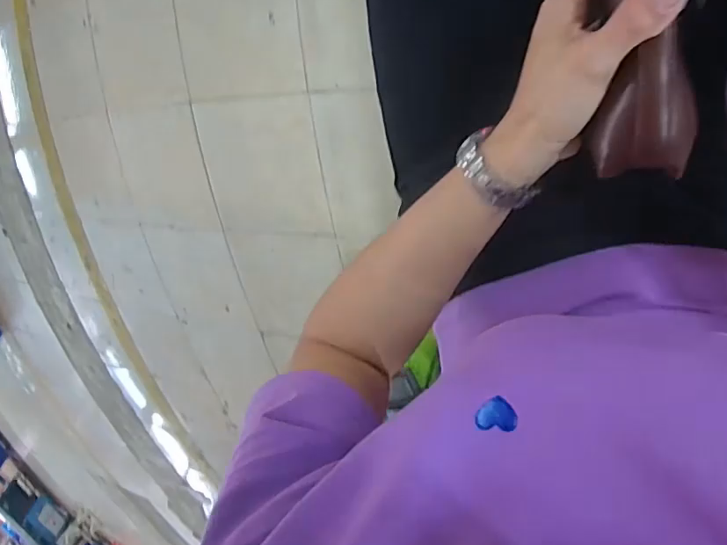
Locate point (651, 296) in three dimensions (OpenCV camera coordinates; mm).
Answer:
(177, 18, 302)

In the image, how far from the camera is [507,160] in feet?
0.912

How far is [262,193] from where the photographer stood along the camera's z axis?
4.972 feet

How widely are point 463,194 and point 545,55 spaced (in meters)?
0.098

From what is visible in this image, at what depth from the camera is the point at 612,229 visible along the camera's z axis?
1.311 feet

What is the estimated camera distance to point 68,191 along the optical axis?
186.2 centimetres

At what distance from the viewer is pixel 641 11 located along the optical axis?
19.7 centimetres

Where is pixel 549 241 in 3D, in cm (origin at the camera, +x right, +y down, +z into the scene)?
(15.2, -2.5, 42.3)

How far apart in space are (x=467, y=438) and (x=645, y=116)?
6.76 inches

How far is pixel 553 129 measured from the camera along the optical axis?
0.259 meters

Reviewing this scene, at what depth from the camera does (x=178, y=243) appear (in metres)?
1.765

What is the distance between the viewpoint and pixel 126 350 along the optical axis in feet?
7.578

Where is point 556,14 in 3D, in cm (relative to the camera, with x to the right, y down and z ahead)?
(9.7, -13.9, 25.1)

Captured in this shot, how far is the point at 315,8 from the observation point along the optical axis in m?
1.127
